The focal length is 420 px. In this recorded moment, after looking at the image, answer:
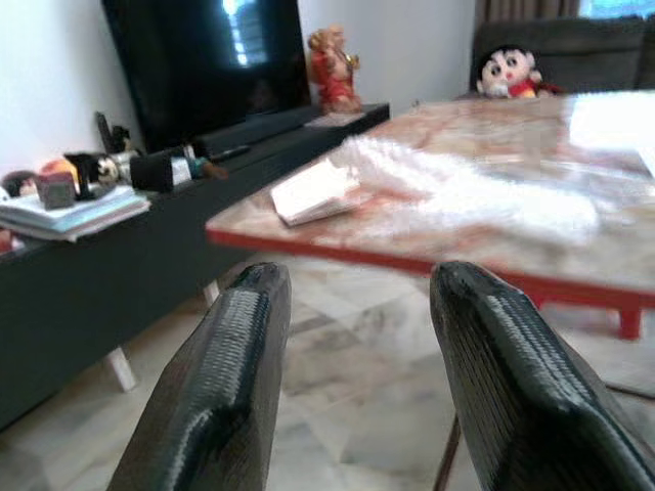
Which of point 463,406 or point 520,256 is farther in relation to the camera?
point 520,256

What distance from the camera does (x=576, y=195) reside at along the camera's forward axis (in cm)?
41.1

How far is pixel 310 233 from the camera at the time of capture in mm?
416

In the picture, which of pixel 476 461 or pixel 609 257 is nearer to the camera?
pixel 476 461

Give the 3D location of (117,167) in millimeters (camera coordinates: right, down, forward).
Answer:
(-681, -241, 1329)

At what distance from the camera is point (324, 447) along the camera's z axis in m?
1.009

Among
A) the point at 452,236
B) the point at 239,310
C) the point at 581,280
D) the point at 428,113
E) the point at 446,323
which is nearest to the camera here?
the point at 239,310

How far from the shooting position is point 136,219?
1.079m

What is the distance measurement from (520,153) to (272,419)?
58.0 centimetres

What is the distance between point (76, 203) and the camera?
98.6 cm

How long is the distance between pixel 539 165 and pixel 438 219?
0.673 feet

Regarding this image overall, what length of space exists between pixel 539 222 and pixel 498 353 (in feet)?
1.138

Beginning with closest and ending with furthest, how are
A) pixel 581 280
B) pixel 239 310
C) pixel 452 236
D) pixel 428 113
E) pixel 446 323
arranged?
1. pixel 239 310
2. pixel 446 323
3. pixel 581 280
4. pixel 452 236
5. pixel 428 113

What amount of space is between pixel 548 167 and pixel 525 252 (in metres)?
0.227

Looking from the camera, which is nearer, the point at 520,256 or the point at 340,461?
the point at 520,256

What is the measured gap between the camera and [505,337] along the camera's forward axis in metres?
0.065

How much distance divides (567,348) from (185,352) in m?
0.058

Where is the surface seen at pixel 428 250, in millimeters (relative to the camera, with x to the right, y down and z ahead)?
(81, 6, 350)

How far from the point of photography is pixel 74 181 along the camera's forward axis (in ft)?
3.372

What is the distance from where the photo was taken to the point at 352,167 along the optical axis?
21.26 inches

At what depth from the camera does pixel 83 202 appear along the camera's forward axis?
39.09 inches

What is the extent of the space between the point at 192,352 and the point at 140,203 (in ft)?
3.588

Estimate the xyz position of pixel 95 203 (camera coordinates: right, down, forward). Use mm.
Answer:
(-556, -94, 987)
